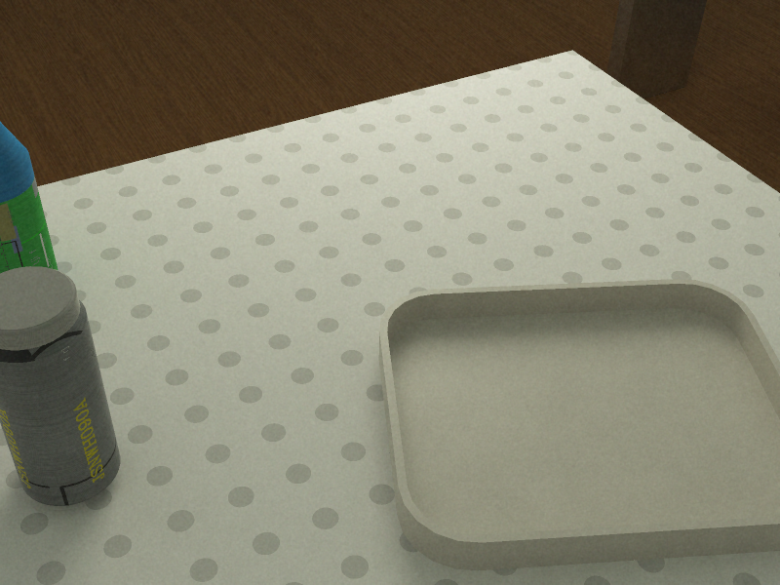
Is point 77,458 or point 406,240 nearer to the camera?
point 77,458

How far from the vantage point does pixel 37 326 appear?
0.532 meters

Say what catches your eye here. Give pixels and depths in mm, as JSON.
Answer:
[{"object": "tray", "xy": [581, 423], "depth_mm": 683}]

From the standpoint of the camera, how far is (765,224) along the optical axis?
2.851 feet

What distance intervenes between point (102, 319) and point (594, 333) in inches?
14.63

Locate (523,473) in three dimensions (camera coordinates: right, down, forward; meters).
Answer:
(0.086, 0.117, 0.649)

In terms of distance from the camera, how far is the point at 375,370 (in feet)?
2.371

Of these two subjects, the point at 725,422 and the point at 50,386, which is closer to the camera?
the point at 50,386

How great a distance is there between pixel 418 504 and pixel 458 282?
226 millimetres

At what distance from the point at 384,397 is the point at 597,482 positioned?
15.3 centimetres

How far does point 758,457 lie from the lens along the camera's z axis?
0.663 metres

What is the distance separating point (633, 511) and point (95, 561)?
33.1 centimetres

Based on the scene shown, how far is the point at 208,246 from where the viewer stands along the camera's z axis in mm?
829

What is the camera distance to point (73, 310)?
54.9cm

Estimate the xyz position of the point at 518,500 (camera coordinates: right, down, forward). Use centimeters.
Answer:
(8.1, 13.2, 63.2)

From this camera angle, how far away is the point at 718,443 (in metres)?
0.672

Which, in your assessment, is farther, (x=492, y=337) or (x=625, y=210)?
(x=625, y=210)

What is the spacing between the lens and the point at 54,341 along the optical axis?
545 millimetres
